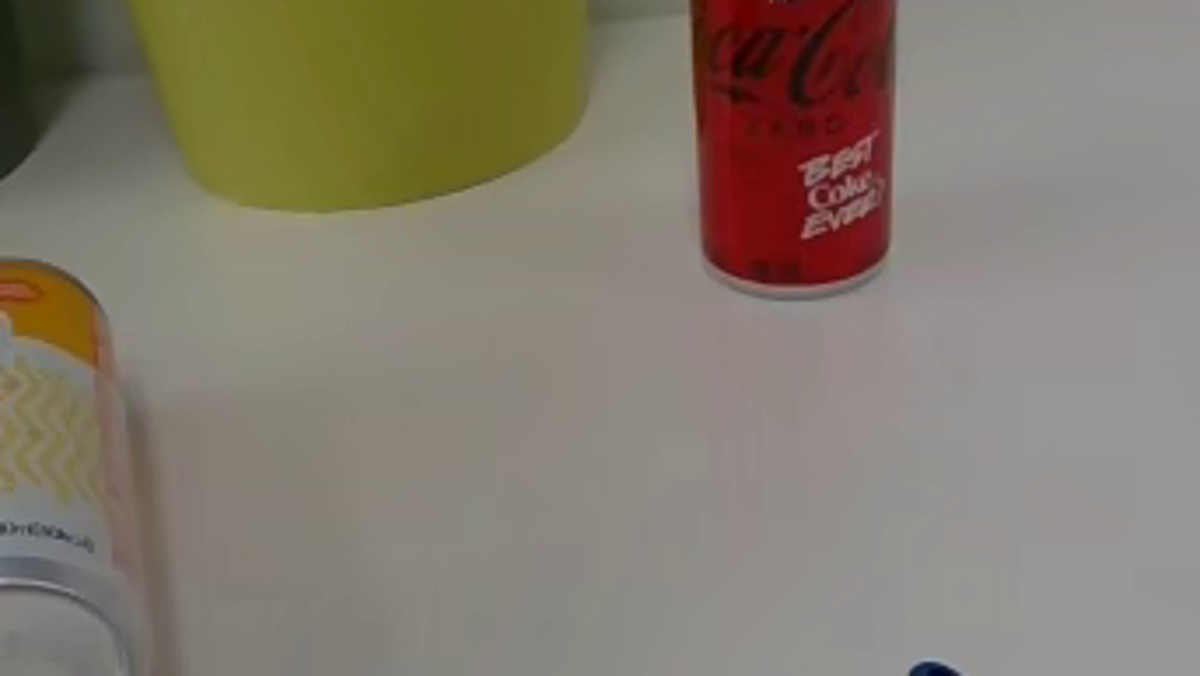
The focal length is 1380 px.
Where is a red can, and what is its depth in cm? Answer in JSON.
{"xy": [792, 12], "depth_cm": 33.6}
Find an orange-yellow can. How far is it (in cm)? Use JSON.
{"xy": [12, 572], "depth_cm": 24.4}
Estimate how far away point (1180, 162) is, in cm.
41.7
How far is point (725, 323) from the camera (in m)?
0.375
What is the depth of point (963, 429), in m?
0.319
